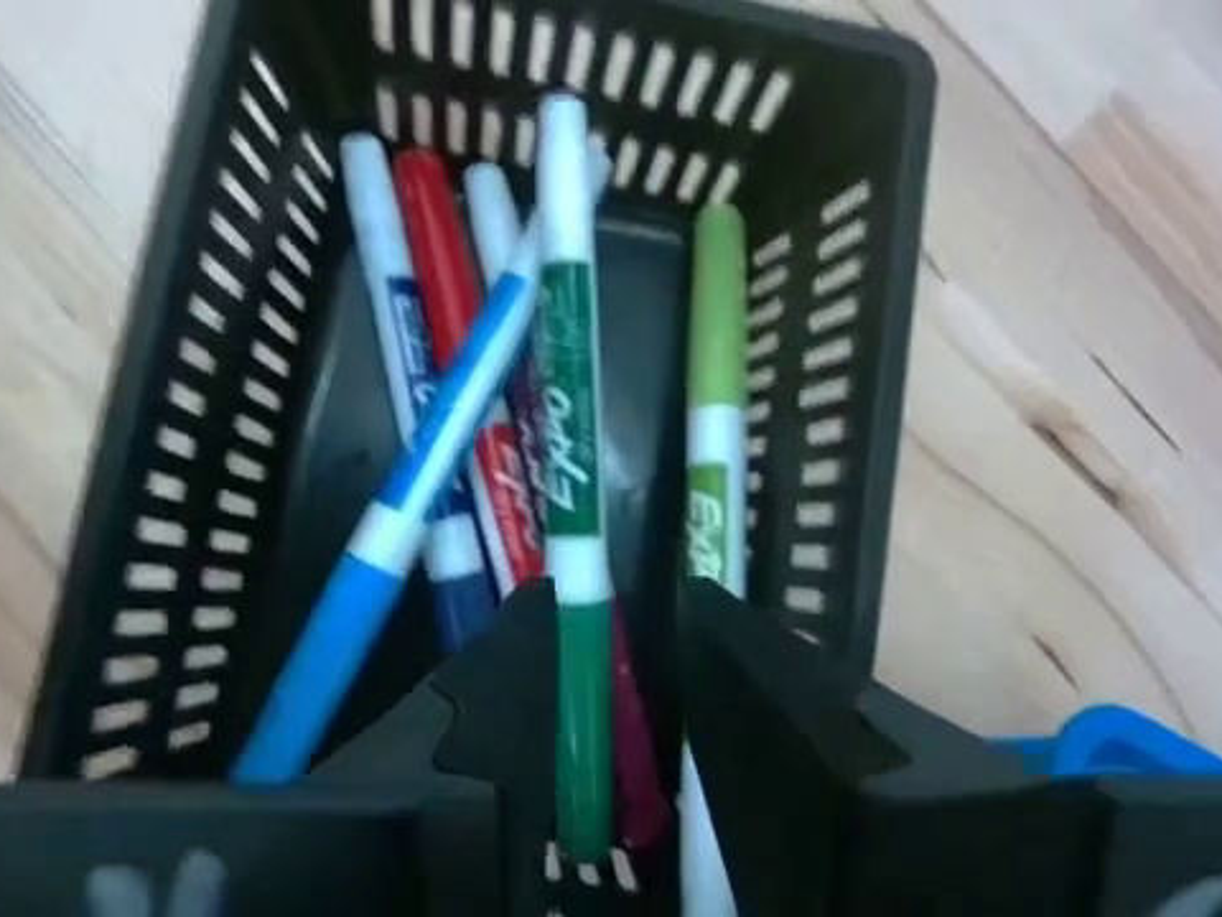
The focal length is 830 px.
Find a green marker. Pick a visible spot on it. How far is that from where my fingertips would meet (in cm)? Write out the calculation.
Where the fingertips would meet: at (619, 606), depth: about 10.9 cm
Green marker: at (566, 352), depth: about 14.1 cm
Forward = object depth - fingertip depth = 14.1 - 10.9 = 3.2 cm
Right of the fingertips: about -0.6 cm
Down from the fingertips: about -3.8 cm
Straight-line distance = sqrt(forward^2 + right^2 + down^2) = sqrt(3.2^2 + (-0.6)^2 + (-3.8)^2) = 5.0 cm
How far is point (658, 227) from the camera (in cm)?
17.8
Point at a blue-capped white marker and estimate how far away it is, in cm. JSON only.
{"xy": [385, 546], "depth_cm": 14.5}
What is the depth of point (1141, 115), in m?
0.20
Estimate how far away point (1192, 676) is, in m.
0.18
